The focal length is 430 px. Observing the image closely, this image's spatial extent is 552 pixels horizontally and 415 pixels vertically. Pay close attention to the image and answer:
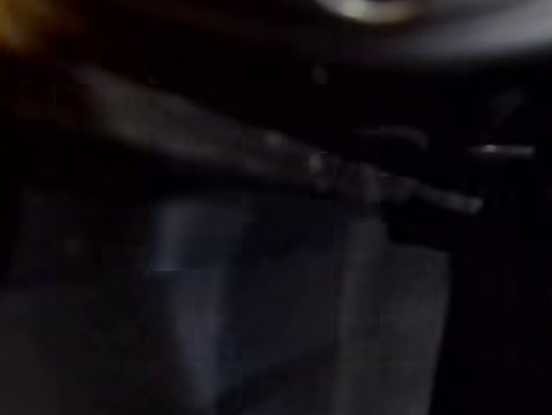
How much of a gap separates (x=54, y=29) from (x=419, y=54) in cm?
4.2

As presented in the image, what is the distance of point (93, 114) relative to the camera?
6.8cm

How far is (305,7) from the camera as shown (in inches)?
2.11

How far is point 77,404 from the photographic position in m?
0.07

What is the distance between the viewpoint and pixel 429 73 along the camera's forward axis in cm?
5.7

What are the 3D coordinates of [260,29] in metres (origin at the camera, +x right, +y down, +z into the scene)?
(-0.001, -0.020, 0.055)

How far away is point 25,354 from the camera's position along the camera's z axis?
2.65 inches

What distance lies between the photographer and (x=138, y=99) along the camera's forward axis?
68 mm

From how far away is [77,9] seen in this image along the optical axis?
0.06 m

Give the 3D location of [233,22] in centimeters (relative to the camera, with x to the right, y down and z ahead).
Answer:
(-0.4, -2.1, 5.6)

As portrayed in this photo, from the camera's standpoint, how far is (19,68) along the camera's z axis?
0.06 m

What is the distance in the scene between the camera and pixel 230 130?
0.08 m

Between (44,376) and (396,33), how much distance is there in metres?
0.07

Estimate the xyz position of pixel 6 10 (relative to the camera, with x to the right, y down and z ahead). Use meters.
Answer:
(-0.029, -0.021, 0.058)
